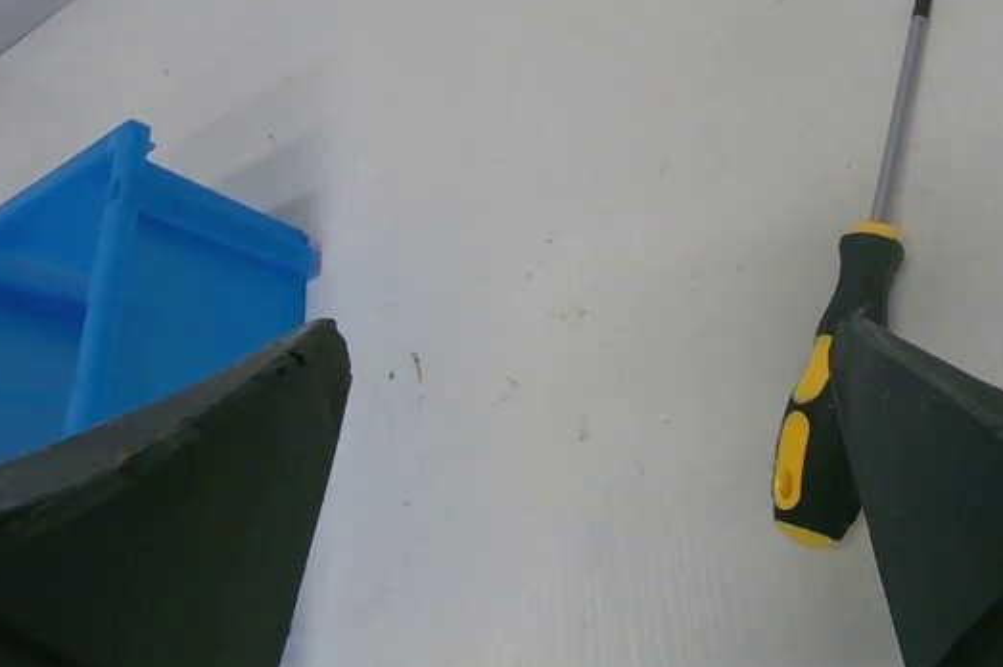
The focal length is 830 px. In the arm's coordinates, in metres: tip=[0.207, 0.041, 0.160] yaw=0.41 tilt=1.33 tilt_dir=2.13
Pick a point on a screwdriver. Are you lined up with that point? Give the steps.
Screwdriver: pixel (816, 493)
Where the gripper would land, going straight down: (815, 439)
Error right in the picture ≈ -0.001 m
Error up in the picture ≈ -0.016 m
Picture right, in the arm's axes = (cos(yaw), sin(yaw)) = (cos(0.41), sin(0.41)) = (0.917, 0.399)
Picture up, in the arm's axes = (-sin(yaw), cos(yaw)) = (-0.399, 0.917)
Move = error right × picture right + error up × picture up = -0.001 × (0.917, 0.399) + (-0.016) × (-0.399, 0.917) = (0.005, -0.015) m
Goal = tip + move = (0.207, 0.041) + (0.005, -0.015) = (0.212, 0.026) m
Length of the move = √(0.005² + (-0.015)²) = 0.016 m
Lined up (within 0.02 m)? 0.016 < 0.02, so yes
